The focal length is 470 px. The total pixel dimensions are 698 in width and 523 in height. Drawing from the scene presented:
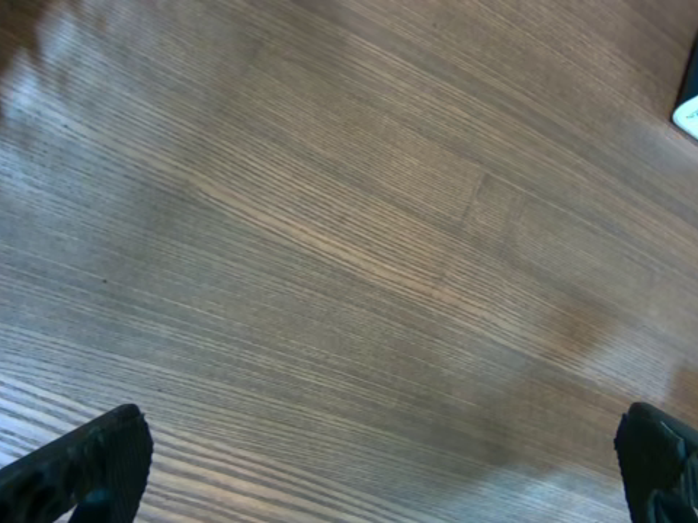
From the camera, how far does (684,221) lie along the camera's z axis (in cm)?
36.4

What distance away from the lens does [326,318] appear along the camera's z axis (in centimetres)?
28.6

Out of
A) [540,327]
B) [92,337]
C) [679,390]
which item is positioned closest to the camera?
[92,337]

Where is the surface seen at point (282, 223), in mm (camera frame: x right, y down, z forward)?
(-38, -23, 282)

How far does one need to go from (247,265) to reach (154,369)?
0.245ft

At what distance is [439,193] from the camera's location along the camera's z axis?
1.012ft

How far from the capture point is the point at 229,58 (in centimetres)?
27.9

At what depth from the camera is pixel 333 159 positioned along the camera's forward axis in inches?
11.49

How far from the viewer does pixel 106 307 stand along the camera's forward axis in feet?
0.845

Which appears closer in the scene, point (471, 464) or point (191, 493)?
point (191, 493)

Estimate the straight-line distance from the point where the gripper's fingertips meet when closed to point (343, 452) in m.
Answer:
0.208

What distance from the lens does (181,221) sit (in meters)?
0.268

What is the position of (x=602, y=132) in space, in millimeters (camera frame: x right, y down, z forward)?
(194, -99, 346)

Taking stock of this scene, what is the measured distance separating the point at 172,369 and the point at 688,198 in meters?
0.405

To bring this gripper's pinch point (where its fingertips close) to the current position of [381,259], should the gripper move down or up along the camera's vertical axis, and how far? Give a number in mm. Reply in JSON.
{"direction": "up", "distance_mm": 35}

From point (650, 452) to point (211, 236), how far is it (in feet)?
0.779

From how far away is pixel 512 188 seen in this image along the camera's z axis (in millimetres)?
323

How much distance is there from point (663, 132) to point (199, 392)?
1.289 ft

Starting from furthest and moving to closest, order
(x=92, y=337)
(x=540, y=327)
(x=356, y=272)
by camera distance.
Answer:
(x=540, y=327) → (x=356, y=272) → (x=92, y=337)

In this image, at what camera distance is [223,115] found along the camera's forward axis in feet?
0.907

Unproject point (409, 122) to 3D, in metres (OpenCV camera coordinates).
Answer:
(0.040, -0.090, 0.305)

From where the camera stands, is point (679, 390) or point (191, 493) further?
point (679, 390)

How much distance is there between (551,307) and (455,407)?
101mm

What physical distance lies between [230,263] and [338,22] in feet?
0.539

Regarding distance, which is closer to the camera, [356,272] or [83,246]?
[83,246]

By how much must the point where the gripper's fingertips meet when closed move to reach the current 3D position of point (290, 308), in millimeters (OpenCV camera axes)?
(-41, -6, 186)

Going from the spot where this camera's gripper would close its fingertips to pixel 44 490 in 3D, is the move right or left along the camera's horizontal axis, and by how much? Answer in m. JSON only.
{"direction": "left", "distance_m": 0.050}
